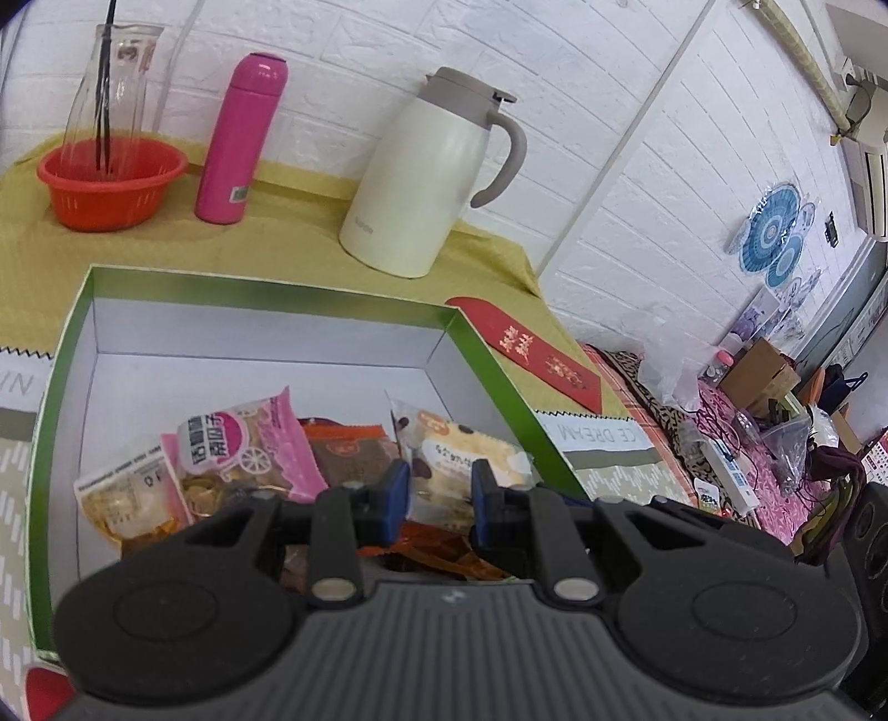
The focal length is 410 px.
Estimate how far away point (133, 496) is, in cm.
13.8
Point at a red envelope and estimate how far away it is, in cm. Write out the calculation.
Position in the image: (528, 350)
Edges: (451, 298), (601, 400)
Size in the image = sqrt((601 - 451)^2 + (400 - 298)^2) = 181 px
Real size: about 22.5 cm
Distance from the camera = focal length * real size / size in the image = 410 * 22.5 / 181 = 51.0 cm
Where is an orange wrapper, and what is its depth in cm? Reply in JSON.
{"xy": [433, 549], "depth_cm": 18.0}
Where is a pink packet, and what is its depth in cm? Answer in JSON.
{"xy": [261, 444], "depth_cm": 17.4}
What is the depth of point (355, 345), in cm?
30.6
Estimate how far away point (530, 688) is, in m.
0.039
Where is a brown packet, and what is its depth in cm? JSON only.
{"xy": [350, 455], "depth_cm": 20.6}
